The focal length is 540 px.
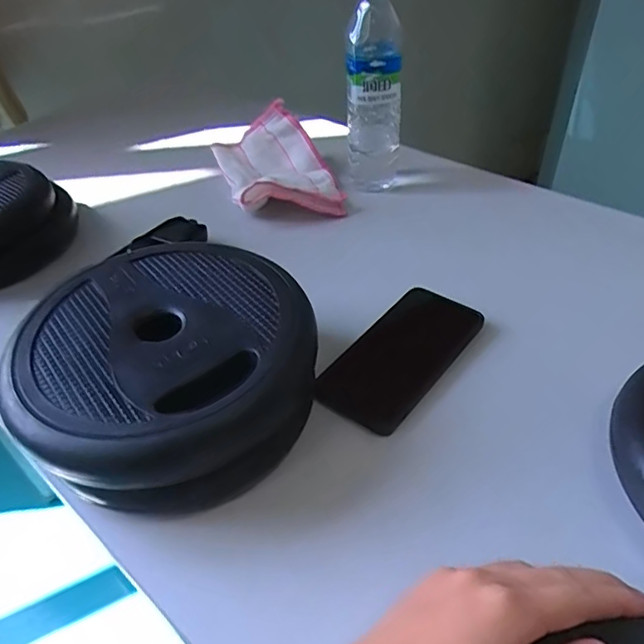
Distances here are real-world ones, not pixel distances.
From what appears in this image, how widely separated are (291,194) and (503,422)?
0.333m

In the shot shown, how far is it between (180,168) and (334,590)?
0.583m

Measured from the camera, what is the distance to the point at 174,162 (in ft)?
2.464

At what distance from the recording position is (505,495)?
0.367 m

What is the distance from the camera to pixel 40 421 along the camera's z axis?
307 mm

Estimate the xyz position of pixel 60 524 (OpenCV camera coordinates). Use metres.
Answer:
(-0.571, 0.443, 1.175)

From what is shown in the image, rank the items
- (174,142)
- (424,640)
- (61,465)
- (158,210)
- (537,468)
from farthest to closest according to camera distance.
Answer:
(174,142) → (158,210) → (537,468) → (61,465) → (424,640)

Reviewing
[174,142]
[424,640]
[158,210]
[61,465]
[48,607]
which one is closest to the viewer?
[424,640]

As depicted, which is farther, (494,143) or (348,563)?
(494,143)

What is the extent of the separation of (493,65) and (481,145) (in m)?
0.212

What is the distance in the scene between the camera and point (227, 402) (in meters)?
0.315

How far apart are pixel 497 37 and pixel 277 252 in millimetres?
1188

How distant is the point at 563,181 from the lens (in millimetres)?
1412

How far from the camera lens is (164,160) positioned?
753 millimetres

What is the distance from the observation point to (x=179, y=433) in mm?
301

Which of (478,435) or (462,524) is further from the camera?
(478,435)

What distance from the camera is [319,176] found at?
26.25 inches

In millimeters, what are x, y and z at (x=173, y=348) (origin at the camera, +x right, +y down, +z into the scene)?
(-96, 17, 348)

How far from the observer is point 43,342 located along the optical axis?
14.02 inches

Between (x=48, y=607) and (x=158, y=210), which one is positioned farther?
(x=48, y=607)

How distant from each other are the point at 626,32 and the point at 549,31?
0.317 meters

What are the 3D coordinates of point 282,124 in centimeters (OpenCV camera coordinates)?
(-5.0, -25.0, 68.0)

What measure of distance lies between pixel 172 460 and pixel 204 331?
88mm
